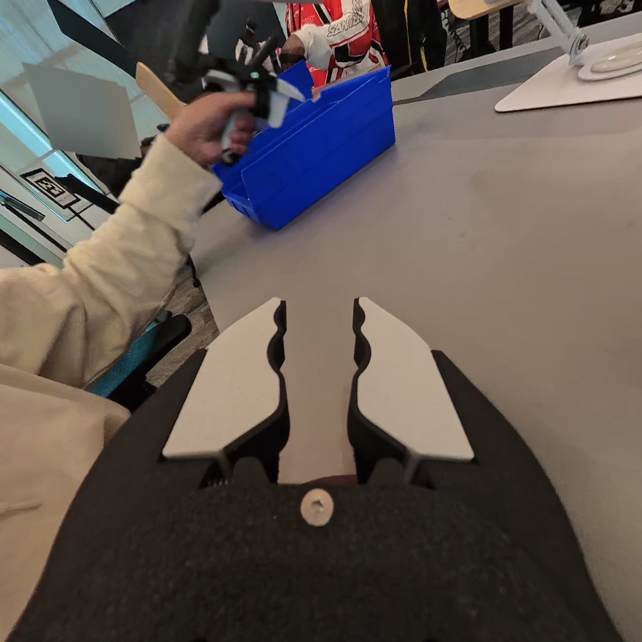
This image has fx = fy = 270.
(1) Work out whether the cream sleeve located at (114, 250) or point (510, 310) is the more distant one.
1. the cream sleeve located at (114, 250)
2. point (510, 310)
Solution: 1.
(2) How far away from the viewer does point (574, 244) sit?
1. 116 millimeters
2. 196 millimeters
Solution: 2.
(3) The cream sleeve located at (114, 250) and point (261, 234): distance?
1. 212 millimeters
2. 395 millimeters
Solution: 1.
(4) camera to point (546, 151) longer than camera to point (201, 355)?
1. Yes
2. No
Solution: 1.
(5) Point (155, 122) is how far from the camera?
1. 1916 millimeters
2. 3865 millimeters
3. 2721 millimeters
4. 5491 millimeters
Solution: 2.
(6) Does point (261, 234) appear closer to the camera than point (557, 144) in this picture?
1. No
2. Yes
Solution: 1.
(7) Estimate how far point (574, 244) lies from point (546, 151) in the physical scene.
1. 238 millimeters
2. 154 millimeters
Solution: 2.
